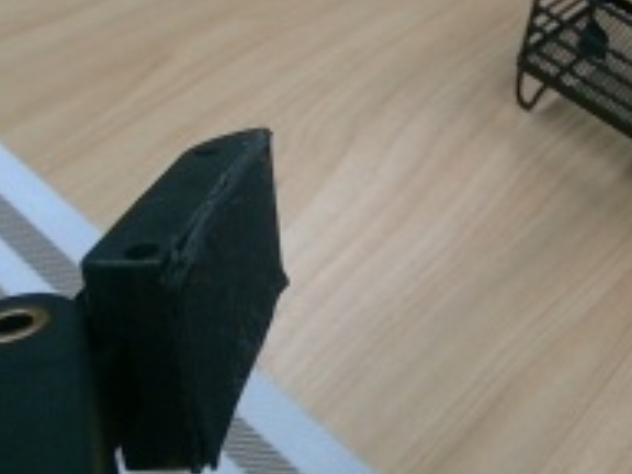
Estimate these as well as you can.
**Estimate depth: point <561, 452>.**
9.0 in

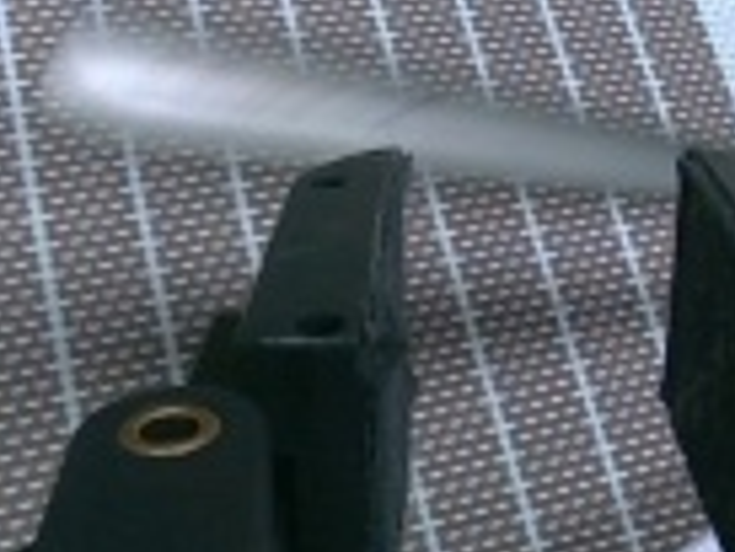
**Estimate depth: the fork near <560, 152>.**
6.5 in

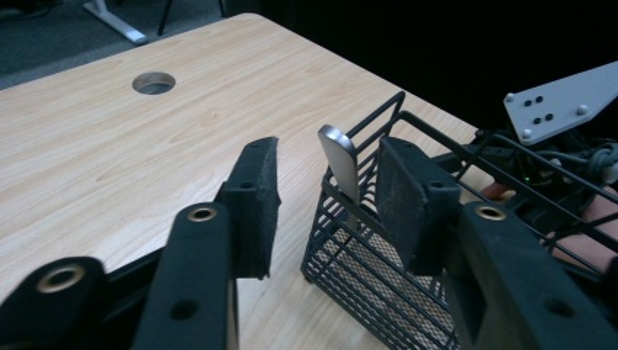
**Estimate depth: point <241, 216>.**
3.2 in

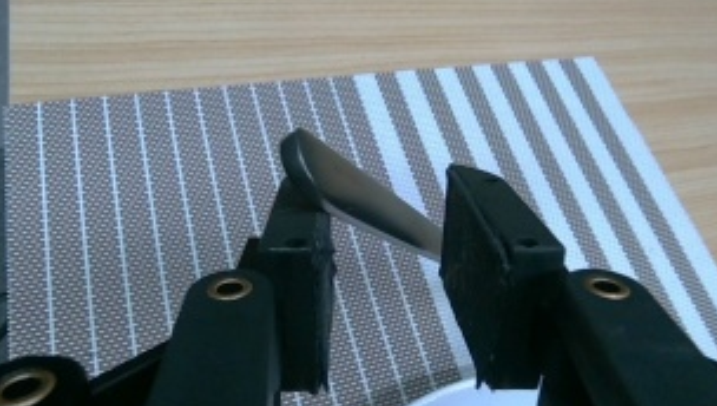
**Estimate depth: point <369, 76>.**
10.2 in

